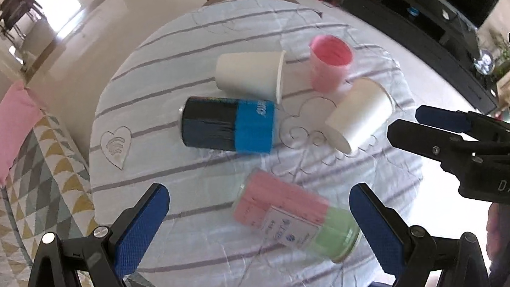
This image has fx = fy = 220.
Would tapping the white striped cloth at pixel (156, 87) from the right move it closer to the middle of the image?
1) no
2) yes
1)
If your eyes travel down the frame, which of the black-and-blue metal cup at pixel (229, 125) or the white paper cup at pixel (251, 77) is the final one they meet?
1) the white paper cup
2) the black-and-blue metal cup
2)
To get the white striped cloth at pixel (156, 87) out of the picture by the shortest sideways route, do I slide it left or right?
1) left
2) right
1)
